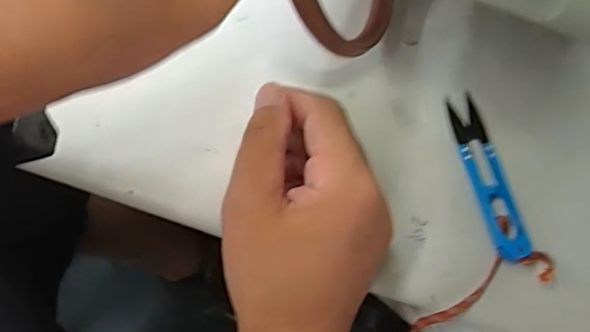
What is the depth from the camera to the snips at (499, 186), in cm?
30.5
